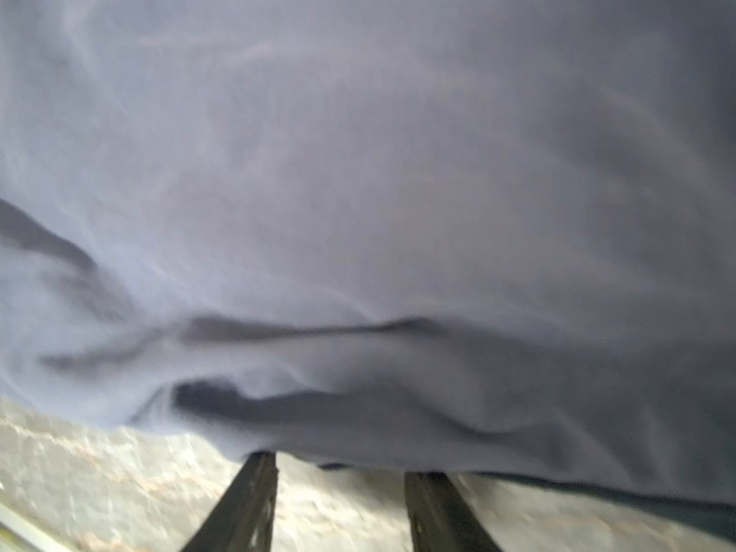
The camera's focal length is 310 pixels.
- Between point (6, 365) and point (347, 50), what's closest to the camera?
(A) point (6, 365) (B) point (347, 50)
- (B)
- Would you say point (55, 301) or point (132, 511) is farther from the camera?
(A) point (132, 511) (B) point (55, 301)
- (A)
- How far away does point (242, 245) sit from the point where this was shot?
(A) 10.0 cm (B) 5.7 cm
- (A)
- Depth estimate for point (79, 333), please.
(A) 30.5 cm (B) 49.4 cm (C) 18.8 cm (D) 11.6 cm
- (D)
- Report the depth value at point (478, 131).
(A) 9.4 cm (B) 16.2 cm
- (A)
